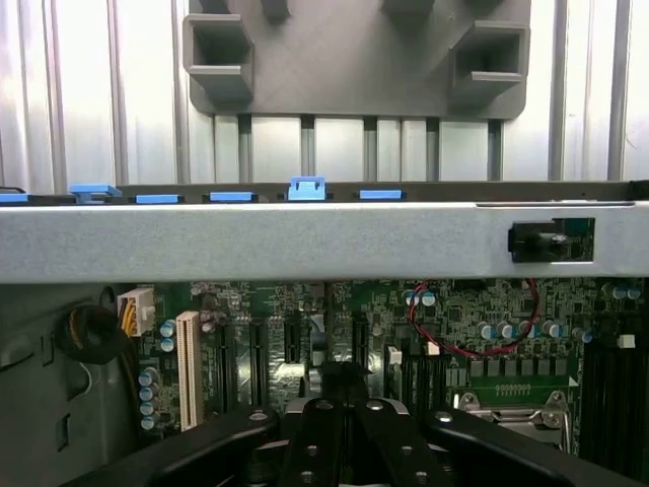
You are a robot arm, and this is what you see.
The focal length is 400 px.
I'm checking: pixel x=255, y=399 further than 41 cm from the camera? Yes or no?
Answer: No.
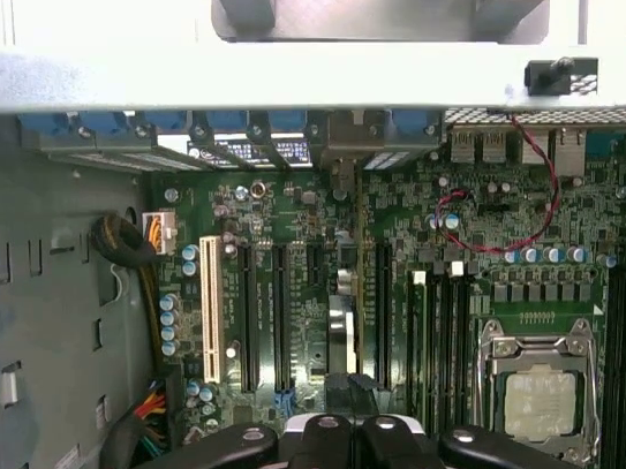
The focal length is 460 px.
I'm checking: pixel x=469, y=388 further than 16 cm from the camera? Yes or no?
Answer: Yes.
